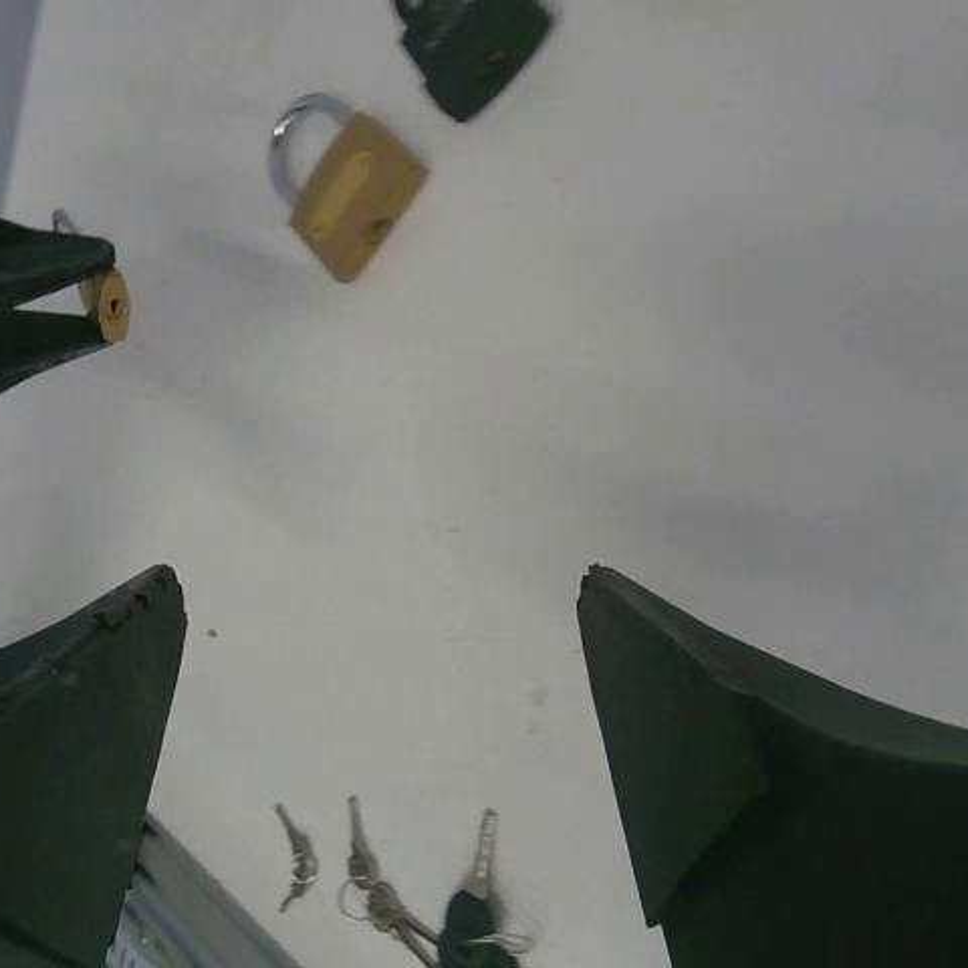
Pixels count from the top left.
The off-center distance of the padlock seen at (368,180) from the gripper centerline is 10 millimetres to the left.
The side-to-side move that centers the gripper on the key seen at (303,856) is 44 millimetres to the left.
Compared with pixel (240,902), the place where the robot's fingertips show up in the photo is higher.
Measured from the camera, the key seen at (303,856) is 412 millimetres away.
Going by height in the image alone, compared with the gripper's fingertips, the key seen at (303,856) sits lower.
